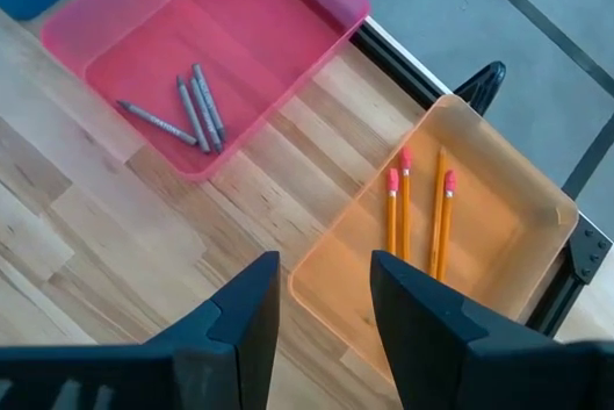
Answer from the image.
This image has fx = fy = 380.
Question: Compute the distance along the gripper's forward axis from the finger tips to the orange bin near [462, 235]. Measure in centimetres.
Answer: 28.4 cm

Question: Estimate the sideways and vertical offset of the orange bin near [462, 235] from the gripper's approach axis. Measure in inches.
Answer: 6.9 in right; 5.0 in down

